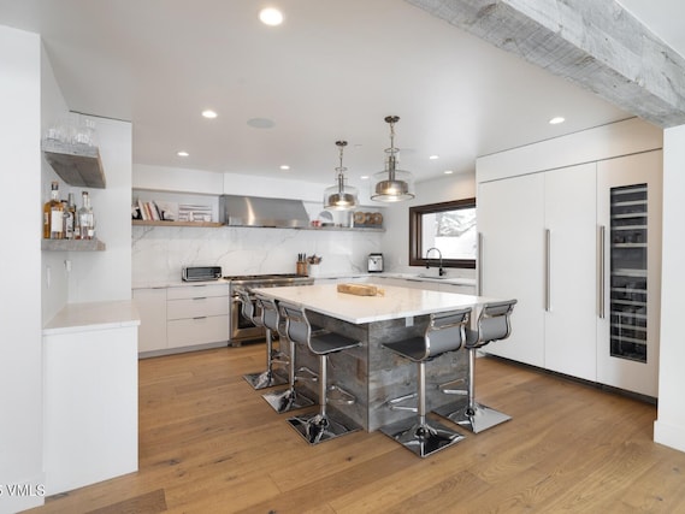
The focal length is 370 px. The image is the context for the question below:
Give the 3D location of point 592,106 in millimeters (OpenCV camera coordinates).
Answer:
(1923, -1156, 2815)

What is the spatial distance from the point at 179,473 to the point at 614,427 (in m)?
2.96

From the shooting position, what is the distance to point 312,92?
2.59 m

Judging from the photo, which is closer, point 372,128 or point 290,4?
point 290,4

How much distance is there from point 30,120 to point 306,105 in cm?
169

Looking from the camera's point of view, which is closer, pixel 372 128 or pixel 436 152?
pixel 372 128

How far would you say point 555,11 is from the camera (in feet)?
4.37

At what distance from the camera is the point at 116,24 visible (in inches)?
71.7

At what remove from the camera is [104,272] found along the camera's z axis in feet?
9.93

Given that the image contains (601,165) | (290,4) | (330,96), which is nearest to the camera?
(290,4)

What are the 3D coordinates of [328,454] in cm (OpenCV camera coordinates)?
(-9, 124, 231)

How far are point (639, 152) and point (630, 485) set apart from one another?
252 centimetres

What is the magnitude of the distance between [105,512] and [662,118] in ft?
12.4

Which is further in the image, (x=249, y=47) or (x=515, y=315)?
(x=515, y=315)

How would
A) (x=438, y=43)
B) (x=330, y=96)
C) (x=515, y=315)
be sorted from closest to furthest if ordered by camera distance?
(x=438, y=43) < (x=330, y=96) < (x=515, y=315)

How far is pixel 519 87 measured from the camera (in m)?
2.49

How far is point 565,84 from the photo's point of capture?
7.98ft

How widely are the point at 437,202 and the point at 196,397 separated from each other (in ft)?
13.6

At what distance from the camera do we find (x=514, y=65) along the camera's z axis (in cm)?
219

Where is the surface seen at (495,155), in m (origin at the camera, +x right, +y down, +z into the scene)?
(1.72, -1.14, 4.13)

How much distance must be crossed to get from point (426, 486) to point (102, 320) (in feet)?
6.72

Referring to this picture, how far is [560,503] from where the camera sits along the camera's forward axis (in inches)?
73.3

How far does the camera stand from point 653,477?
208 centimetres
